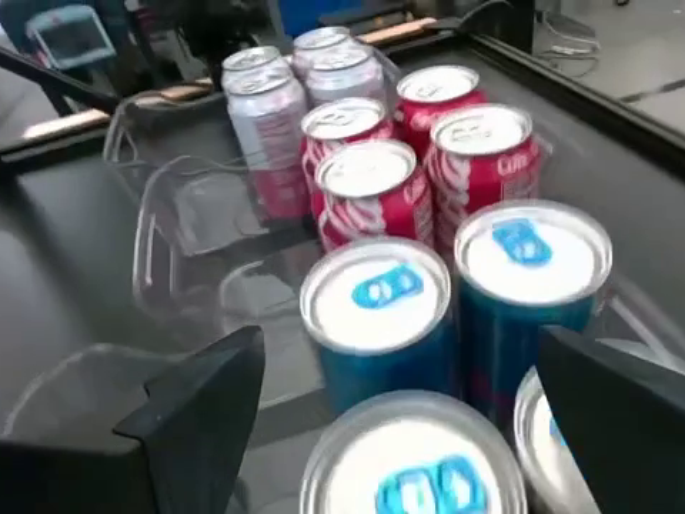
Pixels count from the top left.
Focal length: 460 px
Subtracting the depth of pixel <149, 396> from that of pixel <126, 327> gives thirty centimetres.
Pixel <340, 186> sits twenty-three centimetres from the camera.
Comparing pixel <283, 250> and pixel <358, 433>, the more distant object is pixel <283, 250>.
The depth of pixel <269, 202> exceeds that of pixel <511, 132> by eighteen centimetres.
